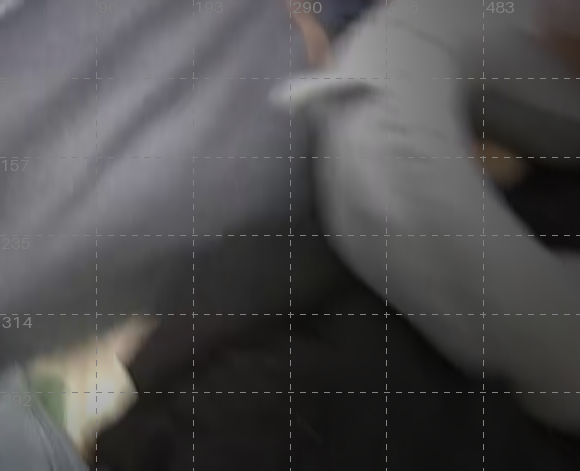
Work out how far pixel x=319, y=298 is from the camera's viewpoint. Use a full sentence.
From the lens, pixel x=319, y=298 is about 36.8 centimetres away.
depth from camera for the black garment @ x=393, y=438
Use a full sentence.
The black garment @ x=393, y=438 is at a depth of 30.9 centimetres.
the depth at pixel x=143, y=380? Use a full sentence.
Along the camera's viewing axis, pixel x=143, y=380 is 38.0 centimetres out.
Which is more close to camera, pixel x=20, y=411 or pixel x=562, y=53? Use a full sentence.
Of pixel x=20, y=411 and pixel x=562, y=53, the one in front from the camera's view is pixel x=20, y=411.
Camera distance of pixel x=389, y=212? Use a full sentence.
The photo places pixel x=389, y=212 at a depth of 32.6 centimetres.
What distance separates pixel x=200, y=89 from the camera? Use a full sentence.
Seen from the camera, pixel x=200, y=89 lies at a depth of 37.0 centimetres.
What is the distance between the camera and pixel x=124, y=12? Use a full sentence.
As far as I can tell, pixel x=124, y=12 is 34.0 centimetres from the camera.
